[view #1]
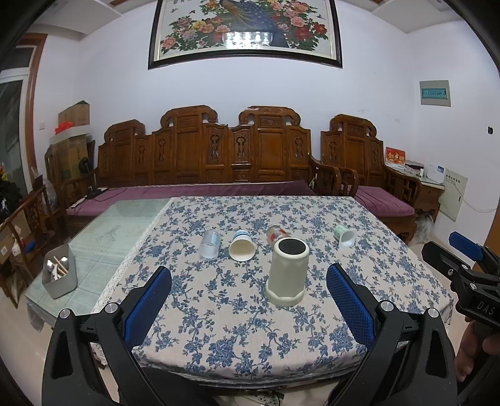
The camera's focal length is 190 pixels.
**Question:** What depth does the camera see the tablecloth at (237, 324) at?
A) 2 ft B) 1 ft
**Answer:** B

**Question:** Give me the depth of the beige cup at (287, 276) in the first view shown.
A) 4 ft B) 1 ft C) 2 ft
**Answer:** B

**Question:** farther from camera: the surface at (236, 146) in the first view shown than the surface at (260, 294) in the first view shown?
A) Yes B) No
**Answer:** A

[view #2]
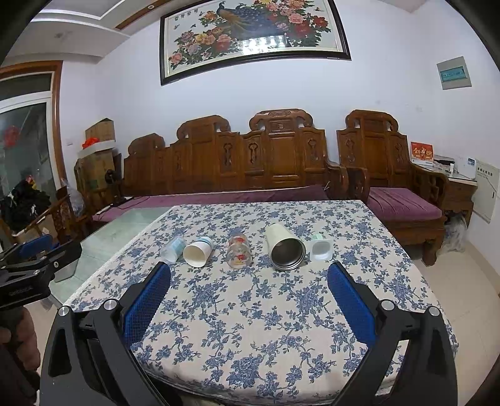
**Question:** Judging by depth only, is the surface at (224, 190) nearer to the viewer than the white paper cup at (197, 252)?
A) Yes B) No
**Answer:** B

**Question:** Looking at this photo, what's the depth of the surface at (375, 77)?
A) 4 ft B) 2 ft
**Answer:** A

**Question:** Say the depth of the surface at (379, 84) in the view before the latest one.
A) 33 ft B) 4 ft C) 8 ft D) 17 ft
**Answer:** B

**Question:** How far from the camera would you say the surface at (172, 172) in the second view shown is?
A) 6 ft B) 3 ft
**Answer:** A

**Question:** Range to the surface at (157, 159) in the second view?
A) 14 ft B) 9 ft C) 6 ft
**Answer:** C

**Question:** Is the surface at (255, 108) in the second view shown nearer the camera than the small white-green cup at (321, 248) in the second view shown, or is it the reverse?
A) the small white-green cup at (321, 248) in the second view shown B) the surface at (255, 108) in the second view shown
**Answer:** A

